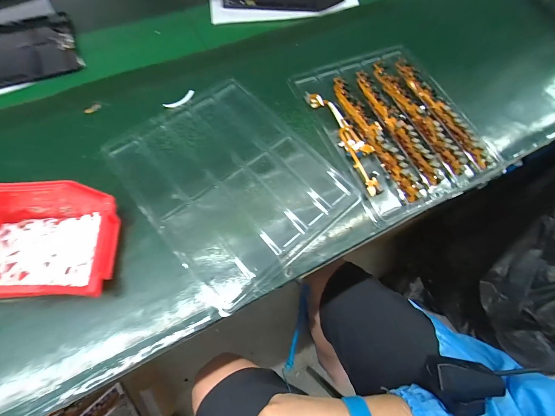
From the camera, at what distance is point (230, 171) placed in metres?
0.365

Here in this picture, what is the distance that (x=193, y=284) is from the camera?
0.994ft

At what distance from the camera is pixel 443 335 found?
45.1 cm

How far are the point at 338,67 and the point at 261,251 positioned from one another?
1.110 feet

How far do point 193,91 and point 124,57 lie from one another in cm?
15.8

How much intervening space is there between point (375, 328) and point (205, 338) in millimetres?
636

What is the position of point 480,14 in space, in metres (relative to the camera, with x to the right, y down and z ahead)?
(0.583, -0.556, 0.792)

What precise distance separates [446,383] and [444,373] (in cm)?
1.0

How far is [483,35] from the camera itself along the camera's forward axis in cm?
78.5

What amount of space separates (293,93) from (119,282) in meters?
0.349

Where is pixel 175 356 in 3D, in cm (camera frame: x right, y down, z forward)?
(-31.4, 45.9, 85.3)

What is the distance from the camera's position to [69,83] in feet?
1.386

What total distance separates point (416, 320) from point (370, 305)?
75 mm

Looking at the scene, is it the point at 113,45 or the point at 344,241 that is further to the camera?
the point at 113,45

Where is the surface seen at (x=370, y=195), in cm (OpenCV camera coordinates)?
(12.2, -1.6, 36.0)

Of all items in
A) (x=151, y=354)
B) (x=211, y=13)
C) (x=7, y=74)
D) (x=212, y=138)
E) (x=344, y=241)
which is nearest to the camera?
(x=151, y=354)

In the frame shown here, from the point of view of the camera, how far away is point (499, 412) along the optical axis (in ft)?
0.881

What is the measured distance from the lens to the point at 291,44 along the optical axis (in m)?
0.494

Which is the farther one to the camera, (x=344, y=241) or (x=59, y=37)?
(x=59, y=37)

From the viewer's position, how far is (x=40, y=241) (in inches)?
12.04

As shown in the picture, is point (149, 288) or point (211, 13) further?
point (211, 13)

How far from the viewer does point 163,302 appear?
0.296 m

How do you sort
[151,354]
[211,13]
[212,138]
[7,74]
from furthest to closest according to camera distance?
[211,13] → [7,74] → [212,138] → [151,354]
